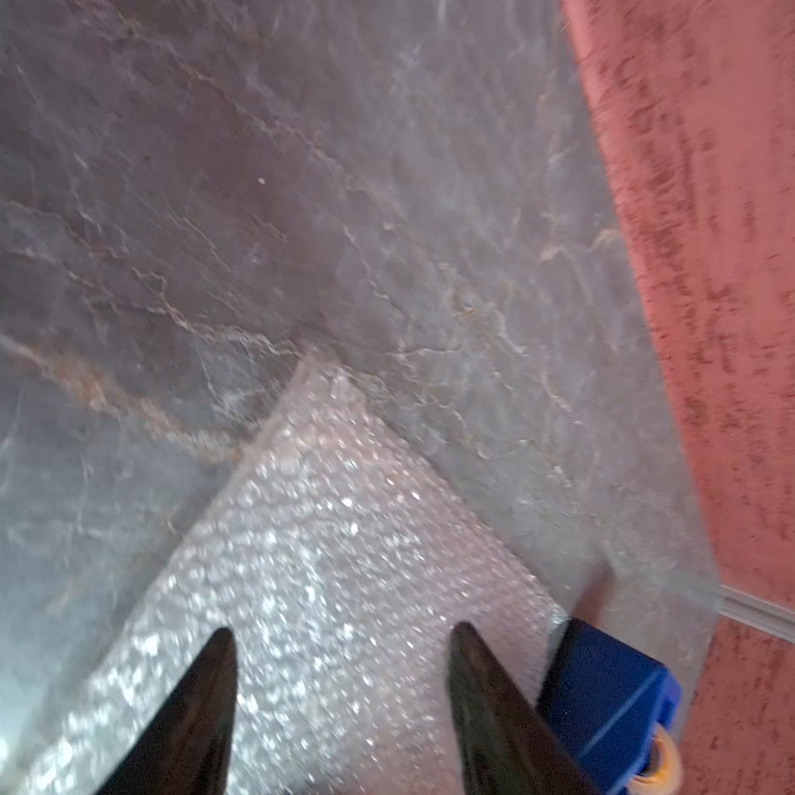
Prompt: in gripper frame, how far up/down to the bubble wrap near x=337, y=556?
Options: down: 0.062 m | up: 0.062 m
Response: down: 0.062 m

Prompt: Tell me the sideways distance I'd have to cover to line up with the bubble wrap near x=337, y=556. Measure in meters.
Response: Left: 0.003 m

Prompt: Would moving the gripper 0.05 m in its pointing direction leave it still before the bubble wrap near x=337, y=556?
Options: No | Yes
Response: Yes

